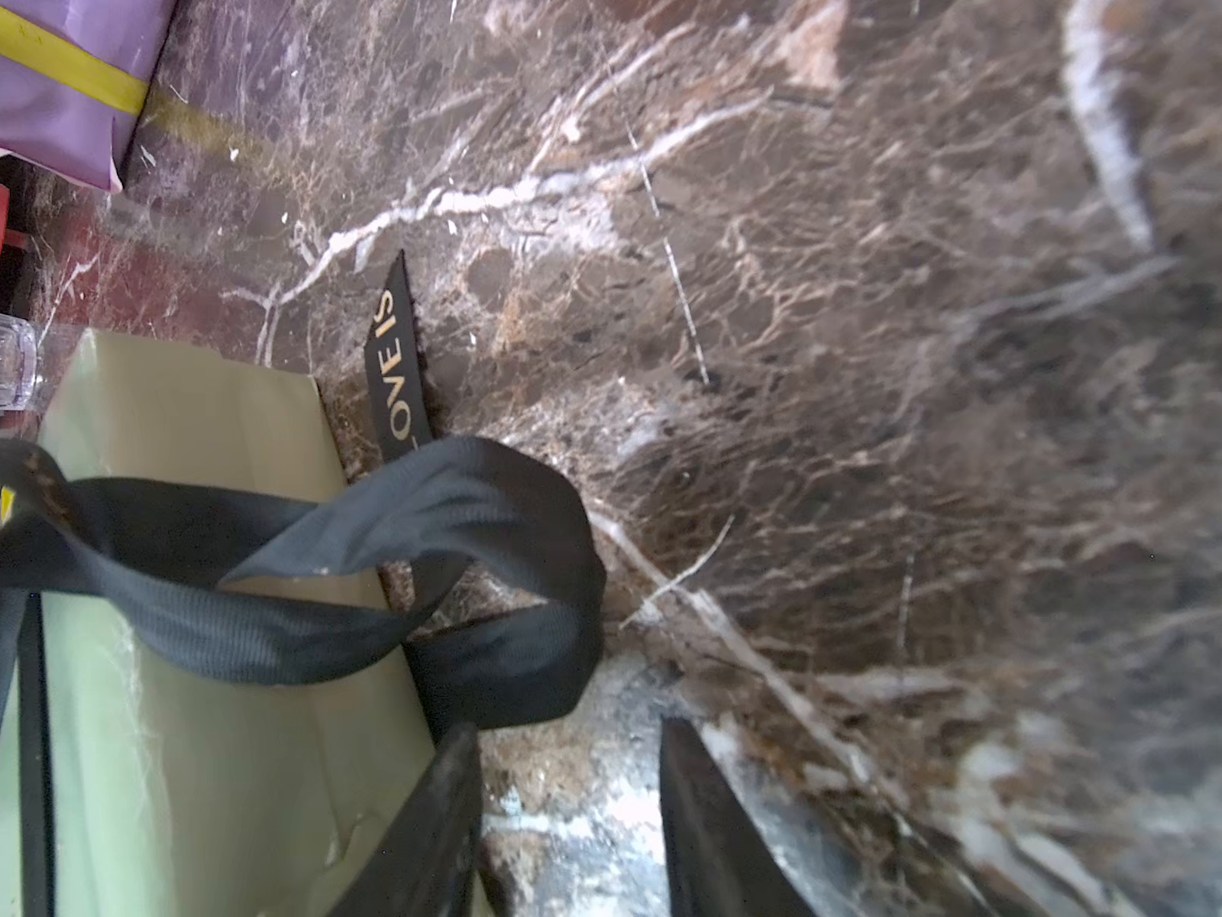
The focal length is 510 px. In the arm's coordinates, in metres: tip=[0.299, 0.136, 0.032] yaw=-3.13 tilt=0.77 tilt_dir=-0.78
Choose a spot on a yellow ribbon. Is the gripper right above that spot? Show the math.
Yellow ribbon: at (116, 93)
Where the gripper would land: (628, 705)
Gap right in the picture ≈ -0.290 m
Gap up in the picture ≈ 0.234 m
Picture right, in the arm's axes = (cos(yaw), sin(yaw)) = (cos(-3.13), sin(-3.13)) = (-1.000, -0.012)
Picture up, in the arm's axes = (-sin(yaw), cos(yaw)) = (0.012, -1.000)
Move = gap right * picture right + gap up * picture up = -0.290 * (-1.000, -0.012) + 0.234 * (0.012, -1.000) = (0.293, -0.231) m
New position = tip + move = (0.299, 0.136) + (0.293, -0.231) = (0.592, -0.095) m
Distance to move = sqrt(0.293^2 + (-0.231)^2) = 0.373 m
Lined up (within 0.02 m)? 0.373 >= 0.02, so no
